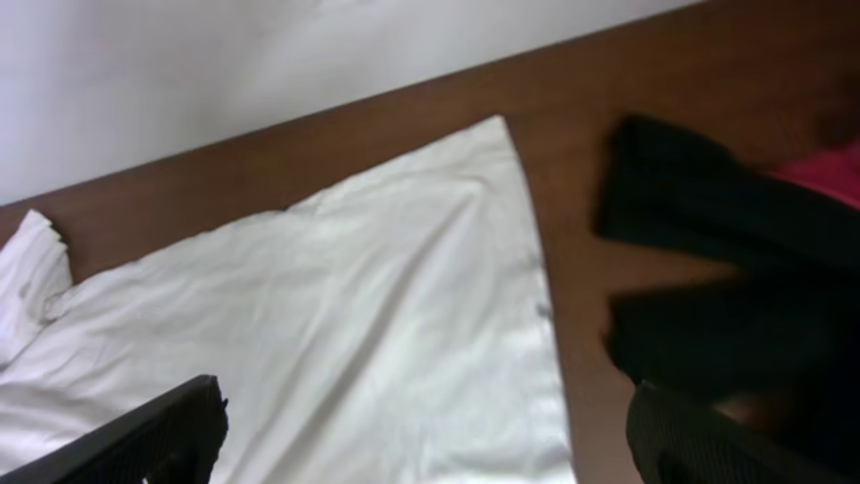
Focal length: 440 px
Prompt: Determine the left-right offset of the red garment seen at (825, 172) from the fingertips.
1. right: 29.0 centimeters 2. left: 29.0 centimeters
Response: 1.

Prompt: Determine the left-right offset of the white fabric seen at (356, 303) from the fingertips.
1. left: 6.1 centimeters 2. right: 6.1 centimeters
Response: 1.

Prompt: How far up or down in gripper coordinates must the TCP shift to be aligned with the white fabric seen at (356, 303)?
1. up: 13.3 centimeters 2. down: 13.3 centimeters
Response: 2.

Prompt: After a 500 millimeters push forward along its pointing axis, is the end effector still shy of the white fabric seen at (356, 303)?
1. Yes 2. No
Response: 2.

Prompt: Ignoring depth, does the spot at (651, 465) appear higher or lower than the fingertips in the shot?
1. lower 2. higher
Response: 1.

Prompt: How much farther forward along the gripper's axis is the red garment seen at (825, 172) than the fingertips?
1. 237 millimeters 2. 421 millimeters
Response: 1.

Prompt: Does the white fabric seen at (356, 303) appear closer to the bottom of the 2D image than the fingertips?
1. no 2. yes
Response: 1.

